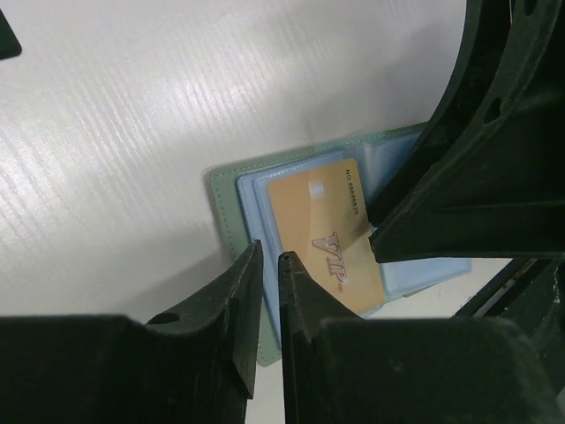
What's the forward offset of the card at (319, 202) from the fingertips along the tool axis? Reply in plain English.
=> 0.039 meters.
What's the left-right separation from the fingertips to the card at (319, 202)? Reply in plain English.
=> Around 0.024 meters right.
